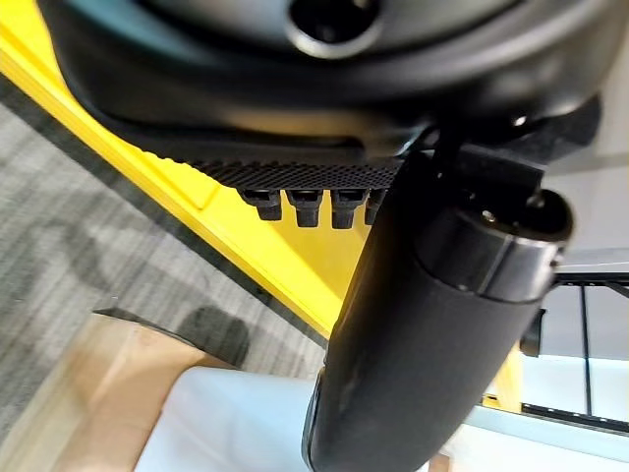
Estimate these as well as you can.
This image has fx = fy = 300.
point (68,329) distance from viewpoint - 0.498 metres.
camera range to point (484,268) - 0.056 metres.
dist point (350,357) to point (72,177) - 0.645 metres.
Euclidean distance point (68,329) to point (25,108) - 0.365 metres.
